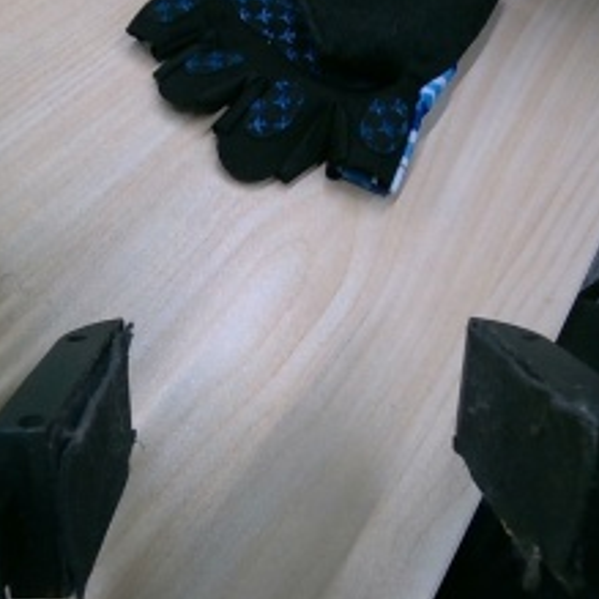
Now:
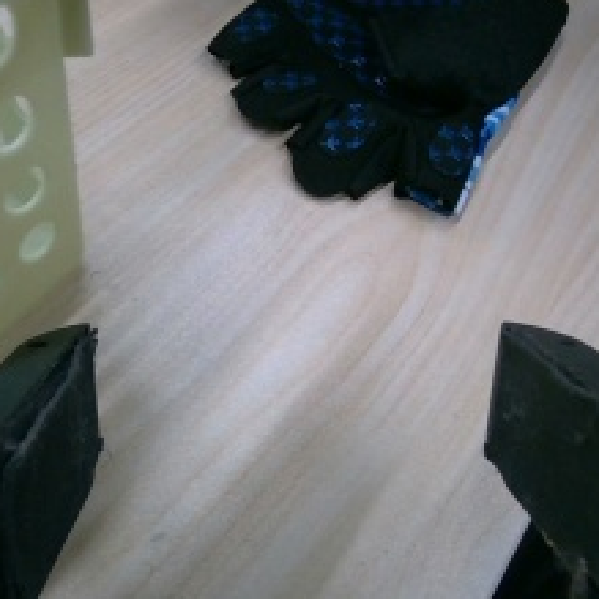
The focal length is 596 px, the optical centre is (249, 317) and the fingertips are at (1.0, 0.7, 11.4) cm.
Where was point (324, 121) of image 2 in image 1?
[249, 102]
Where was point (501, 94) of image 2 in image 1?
[436, 65]
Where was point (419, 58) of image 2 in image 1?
[349, 30]
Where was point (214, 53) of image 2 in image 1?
[135, 35]
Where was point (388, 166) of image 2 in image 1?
[320, 146]
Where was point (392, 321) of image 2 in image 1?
[326, 310]
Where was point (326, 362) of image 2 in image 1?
[255, 358]
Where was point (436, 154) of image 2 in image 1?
[367, 131]
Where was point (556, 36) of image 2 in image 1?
[496, 2]
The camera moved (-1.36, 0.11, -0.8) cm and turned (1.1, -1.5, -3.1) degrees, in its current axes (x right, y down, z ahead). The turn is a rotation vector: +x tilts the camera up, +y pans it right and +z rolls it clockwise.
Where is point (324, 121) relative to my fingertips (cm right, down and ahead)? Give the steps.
In image 1: (249, 102)
Lens distortion: small
Corrected for the turn = (249, 102) rotated by (-1.1, 1.5, 3.1) degrees = (276, 115)
Disparity in x = 276 - 324 = -48 px
Pixels from centre = 276 - 249 = 27 px
Depth = (focal length · move right - pixels from centre · move ahead) / disparity = (596 · (-1.36) - 27 · (-0.8)) / (-48) = (-810.56 - (-21.6)) / (-48) = -788.96 / (-48) = 16.4 cm
Right of the camera = (x - centre x) · depth / focal length = (324 - 249) · 16.4 / 596 = 2.1 cm
Down from the camera = (y - centre y) · depth / focal length = (121 - 317) · 16.4 / 596 = -5.4 cm
From the fingertips = (right, down, depth) - fingertips = (2.1, -5.4, 16.4) - (1.0, 0.7, 11.4) = (1.1, -6.1, 5.0) cm
Between the fingers? no
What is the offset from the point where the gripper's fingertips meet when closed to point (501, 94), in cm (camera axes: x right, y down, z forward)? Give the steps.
In image 1: (436, 65)
Lens distortion: small
Corrected for the turn = (436, 65) rotated by (-1.1, 1.5, 3.1) degrees = (465, 87)
Disparity in x = 465 - 501 = -36 px
Pixels from centre = 465 - 249 = 216 px
Depth = (focal length · move right - pixels from centre · move ahead) / disparity = (596 · (-1.36) - 216 · (-0.8)) / (-36) = (-810.56 - (-172.8)) / (-36) = -637.76 / (-36) = 17.7 cm
Right of the camera = (x - centre x) · depth / focal length = (501 - 249) · 17.7 / 596 = 7.5 cm
Down from the camera = (y - centre y) · depth / focal length = (94 - 317) · 17.7 / 596 = -6.6 cm
From the fingertips = (right, down, depth) - fingertips = (7.5, -6.6, 17.7) - (1.0, 0.7, 11.4) = (6.5, -7.3, 6.3) cm
Between the fingers? no
